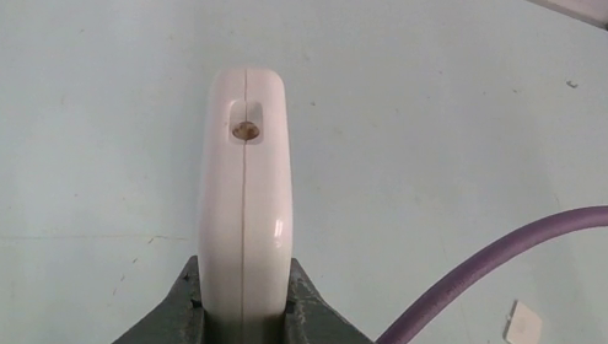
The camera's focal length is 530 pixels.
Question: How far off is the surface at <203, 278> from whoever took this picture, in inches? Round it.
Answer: About 4 inches.

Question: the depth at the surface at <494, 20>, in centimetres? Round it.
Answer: About 74 centimetres.

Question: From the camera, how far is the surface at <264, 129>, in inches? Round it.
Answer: About 4 inches.

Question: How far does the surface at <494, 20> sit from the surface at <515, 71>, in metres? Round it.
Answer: About 0.08 metres.

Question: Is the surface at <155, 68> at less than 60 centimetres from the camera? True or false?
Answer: True.

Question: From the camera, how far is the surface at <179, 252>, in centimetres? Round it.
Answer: About 39 centimetres.

